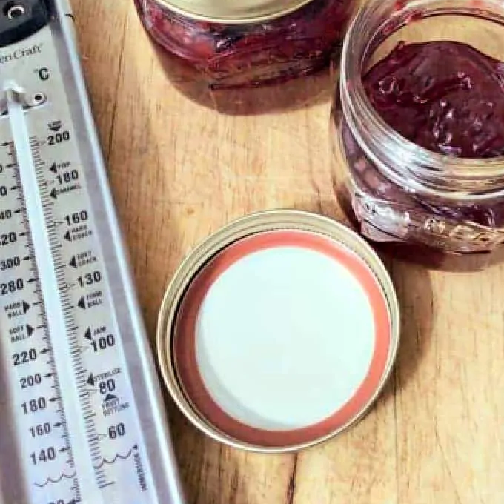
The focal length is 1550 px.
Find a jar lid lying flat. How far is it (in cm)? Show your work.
Location: (279, 332)
Opposite edges: (186, 416), (369, 249)
Size in pixels = √((369 - 186)² + (416 - 249)²) = 248 px
True size ≈ 7.8 cm
Depth = focal length × true size / size in pixels = 1550 × 7.8 / 248 = 48.8 cm
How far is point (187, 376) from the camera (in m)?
0.479
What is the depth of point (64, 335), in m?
0.479
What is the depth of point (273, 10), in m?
0.478
